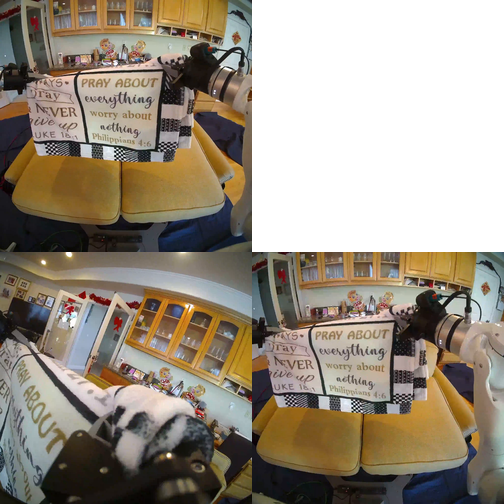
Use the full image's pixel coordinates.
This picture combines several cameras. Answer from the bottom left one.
Looking at this photo, is the spot at (82, 288) farther from the camera than the spot at (127, 311)? yes
I want to know how far the spot at (163, 284) is from the camera. Report lengths in m. No need to be exact. Leave out the unit. 1.8
whether the spot at (198, 289) is farther from the viewer than the spot at (151, 318) no
What's the distance to the spot at (123, 263) from the camera position, in m? No need to be exact. Leave out the unit. 2.0
